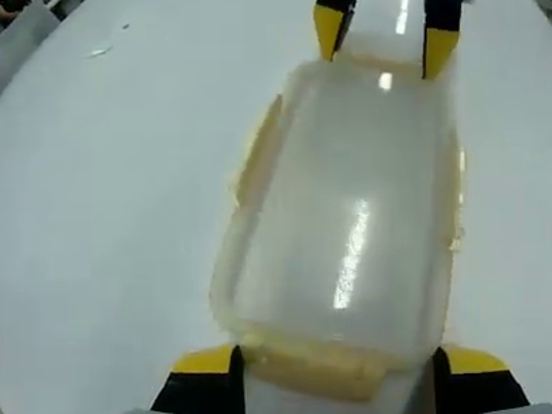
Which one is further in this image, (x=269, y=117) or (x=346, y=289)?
(x=269, y=117)

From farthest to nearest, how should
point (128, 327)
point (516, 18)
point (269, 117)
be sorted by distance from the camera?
point (516, 18) > point (269, 117) > point (128, 327)

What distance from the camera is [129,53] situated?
0.274 meters

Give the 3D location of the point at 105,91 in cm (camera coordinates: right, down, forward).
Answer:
(-18.9, -12.0, 25.0)

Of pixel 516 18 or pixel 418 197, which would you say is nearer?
pixel 418 197

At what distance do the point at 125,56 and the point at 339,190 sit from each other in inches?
11.92

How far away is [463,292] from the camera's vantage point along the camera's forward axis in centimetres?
11.5

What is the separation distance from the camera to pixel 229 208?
160 millimetres

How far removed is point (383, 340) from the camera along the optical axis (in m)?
0.116

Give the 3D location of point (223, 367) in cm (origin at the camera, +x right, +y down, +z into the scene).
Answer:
(-2.1, 5.6, 9.0)

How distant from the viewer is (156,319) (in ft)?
0.468

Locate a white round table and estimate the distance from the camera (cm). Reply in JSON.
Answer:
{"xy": [98, 201], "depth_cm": 18.7}

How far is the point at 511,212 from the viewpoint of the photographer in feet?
0.407

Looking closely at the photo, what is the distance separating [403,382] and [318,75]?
19.8 cm

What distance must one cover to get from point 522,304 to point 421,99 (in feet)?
0.475

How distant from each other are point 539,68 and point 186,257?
336 millimetres

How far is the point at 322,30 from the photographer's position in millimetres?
168

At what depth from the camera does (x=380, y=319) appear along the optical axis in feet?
0.394

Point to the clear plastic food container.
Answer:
[349, 215]
